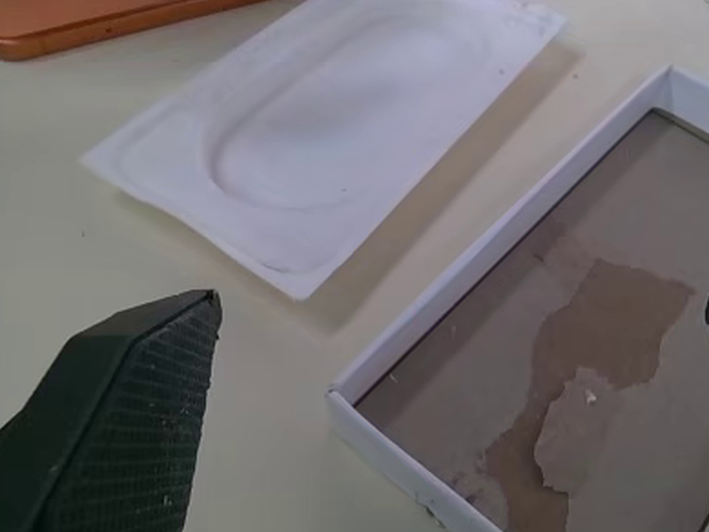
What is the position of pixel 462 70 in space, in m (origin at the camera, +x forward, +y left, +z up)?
(0.280, -0.042, 0.077)

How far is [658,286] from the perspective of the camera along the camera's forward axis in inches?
9.02

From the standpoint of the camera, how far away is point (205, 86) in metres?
0.259

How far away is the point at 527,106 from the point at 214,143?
0.119 meters

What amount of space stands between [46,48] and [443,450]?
8.08 inches

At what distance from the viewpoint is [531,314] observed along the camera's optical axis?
0.724ft

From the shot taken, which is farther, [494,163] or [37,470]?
[494,163]

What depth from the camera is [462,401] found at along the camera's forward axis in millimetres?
202

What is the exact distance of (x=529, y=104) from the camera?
0.274 meters

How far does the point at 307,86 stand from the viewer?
0.882 feet

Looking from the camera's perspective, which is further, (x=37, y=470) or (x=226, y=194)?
(x=226, y=194)

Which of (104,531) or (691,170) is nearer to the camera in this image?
(104,531)

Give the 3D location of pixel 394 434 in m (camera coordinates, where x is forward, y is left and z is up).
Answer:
(0.195, -0.011, -0.046)

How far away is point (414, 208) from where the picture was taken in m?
0.243

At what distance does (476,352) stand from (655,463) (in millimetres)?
59

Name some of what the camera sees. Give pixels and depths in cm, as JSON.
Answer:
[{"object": "insert", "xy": [323, 130], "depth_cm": 25.5}, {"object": "white box", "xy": [615, 394], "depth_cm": 20.7}]

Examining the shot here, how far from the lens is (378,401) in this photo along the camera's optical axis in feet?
0.658

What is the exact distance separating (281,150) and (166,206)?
0.144 feet
